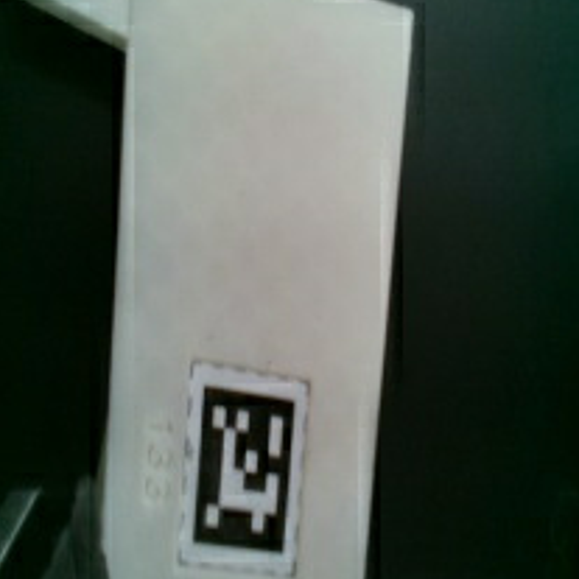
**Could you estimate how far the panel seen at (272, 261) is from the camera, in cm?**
Around 9.2 cm.

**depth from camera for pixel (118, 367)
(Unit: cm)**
Around 8.9 cm.

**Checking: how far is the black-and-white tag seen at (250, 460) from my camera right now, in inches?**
Around 3.7 in.

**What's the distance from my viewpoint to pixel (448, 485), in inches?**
Around 12.6 in.

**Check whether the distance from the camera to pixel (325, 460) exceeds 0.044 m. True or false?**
True.

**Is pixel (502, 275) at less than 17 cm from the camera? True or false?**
False.

